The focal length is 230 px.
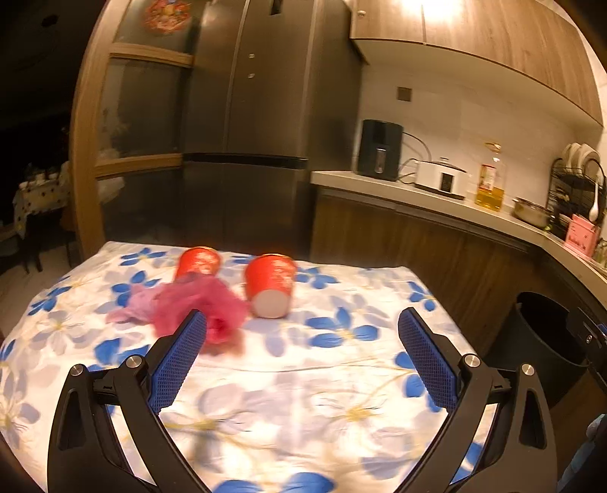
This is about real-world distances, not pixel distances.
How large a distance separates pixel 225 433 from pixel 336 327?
0.649 feet

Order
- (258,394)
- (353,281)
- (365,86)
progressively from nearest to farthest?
(258,394) → (353,281) → (365,86)

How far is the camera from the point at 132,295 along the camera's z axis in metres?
0.254

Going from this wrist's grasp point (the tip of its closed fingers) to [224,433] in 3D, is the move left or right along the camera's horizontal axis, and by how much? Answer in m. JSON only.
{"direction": "left", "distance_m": 0.065}

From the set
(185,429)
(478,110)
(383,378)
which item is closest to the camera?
(185,429)

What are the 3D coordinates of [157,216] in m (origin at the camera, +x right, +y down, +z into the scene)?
(-0.806, -0.177, 1.123)

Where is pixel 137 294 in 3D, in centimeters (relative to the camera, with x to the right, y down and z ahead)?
(-22.2, 6.2, 25.6)

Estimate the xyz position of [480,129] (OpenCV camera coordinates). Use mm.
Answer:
(1007, -667, 906)

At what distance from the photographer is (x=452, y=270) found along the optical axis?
75.1cm

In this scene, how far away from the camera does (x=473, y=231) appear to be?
0.678 m

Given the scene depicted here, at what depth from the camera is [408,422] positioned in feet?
0.541

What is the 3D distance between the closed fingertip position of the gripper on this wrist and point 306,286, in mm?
262

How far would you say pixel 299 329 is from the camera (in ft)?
0.946

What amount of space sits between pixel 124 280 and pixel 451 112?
1.552 m

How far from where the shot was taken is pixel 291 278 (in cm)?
32.4

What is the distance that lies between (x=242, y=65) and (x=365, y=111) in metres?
0.775

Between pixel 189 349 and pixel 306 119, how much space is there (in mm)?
824

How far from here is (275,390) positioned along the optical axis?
0.199m

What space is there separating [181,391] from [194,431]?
0.154ft

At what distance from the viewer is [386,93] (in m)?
1.097

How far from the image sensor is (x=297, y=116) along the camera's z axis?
0.719 metres

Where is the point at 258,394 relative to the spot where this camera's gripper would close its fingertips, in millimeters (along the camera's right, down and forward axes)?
(-42, 106, 60)

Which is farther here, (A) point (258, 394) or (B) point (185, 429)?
(A) point (258, 394)

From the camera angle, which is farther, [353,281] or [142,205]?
[142,205]

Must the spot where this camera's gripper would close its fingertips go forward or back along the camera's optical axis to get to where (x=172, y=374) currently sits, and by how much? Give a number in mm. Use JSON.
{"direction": "back", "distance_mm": 61}

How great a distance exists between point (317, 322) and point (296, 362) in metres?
0.080

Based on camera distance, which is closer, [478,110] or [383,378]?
[383,378]
